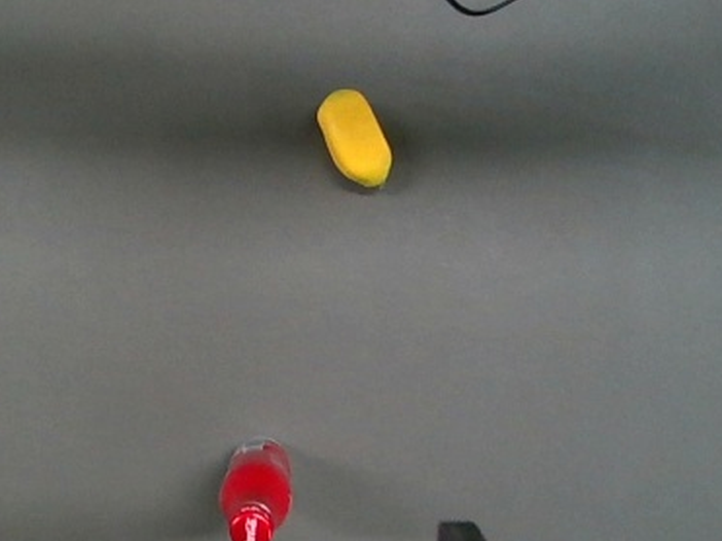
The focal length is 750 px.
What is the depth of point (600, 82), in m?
0.654
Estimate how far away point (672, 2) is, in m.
0.655
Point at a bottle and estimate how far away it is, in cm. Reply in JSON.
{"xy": [253, 487], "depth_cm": 51.9}
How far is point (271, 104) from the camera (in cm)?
66.0
